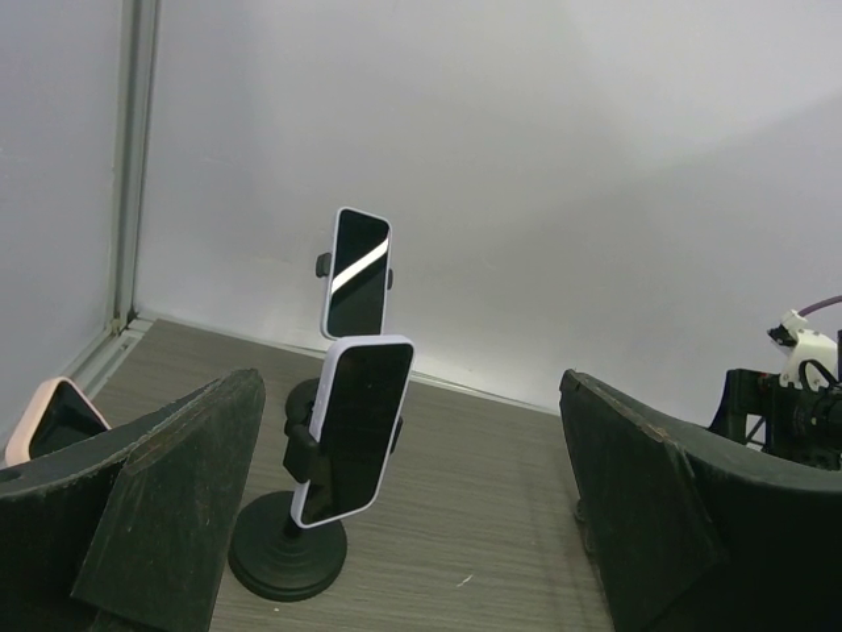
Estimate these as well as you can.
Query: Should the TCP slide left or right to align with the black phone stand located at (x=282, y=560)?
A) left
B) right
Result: A
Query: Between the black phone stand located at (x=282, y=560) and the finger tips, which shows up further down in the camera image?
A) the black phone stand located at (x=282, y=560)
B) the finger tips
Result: A
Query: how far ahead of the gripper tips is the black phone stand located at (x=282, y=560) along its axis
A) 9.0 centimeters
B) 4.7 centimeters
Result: B
